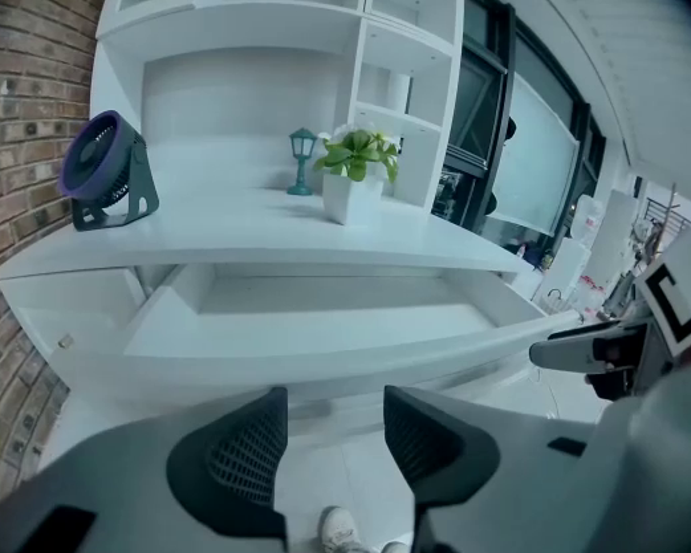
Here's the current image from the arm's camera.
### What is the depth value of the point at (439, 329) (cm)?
roughly 31 centimeters

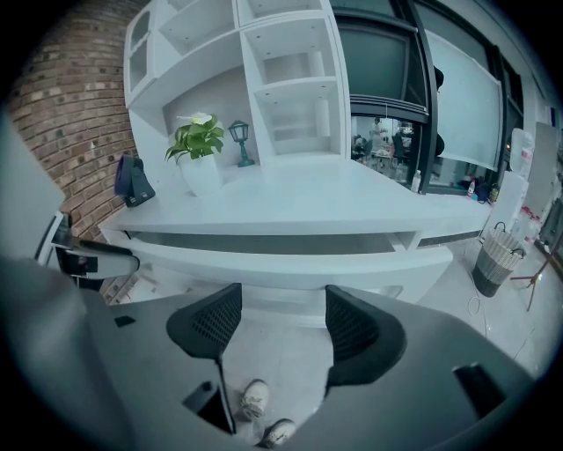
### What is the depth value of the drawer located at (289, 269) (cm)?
roughly 9 centimeters

